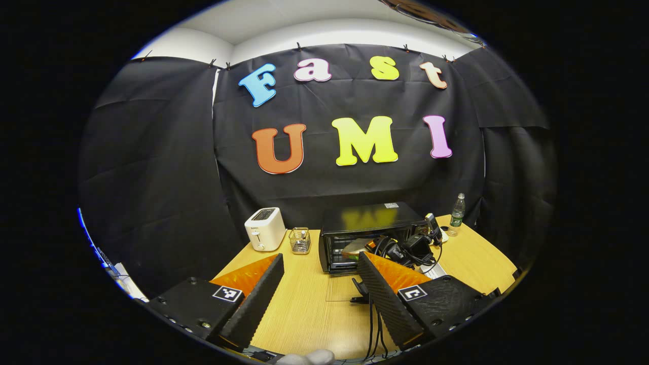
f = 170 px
Input: Depth of the white toaster at (264, 228) from the viewer (mm)? Number only.
Output: 581
Input: How far is the point at (380, 293) from me, looking through this camera (mm)? Number only.
Output: 80
Input: Is the point at (355, 247) less than 200 millimetres away from where the picture was taken?
Output: nope
Input: What distance separates the point at (344, 192) from the camera (mm)? Number only.
Output: 832
Input: Let me know the depth of the point at (297, 90). [mm] Number only.
Output: 770
Input: depth of the point at (339, 203)
[mm] Number only.
Output: 835
Input: Checking: how far is the point at (344, 192) from the white toaster at (264, 228) (mm)? Number only.
Output: 445
Input: distance the point at (380, 293) and the point at (339, 203)
[mm] Number only.
Output: 757
